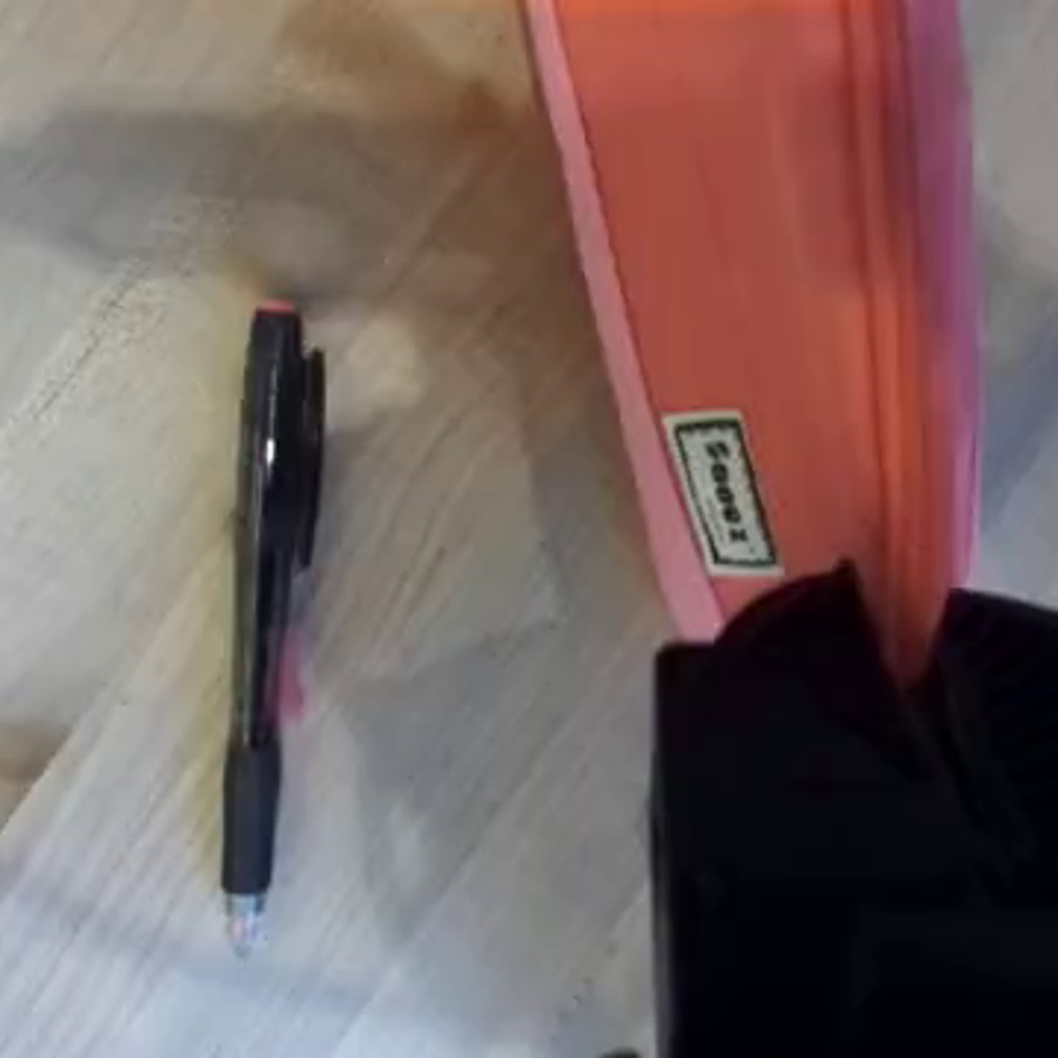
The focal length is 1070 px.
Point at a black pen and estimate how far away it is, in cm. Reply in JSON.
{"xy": [268, 615], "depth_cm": 23.0}
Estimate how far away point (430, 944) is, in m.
0.261
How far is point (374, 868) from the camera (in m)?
0.254
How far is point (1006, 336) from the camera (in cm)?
28.1
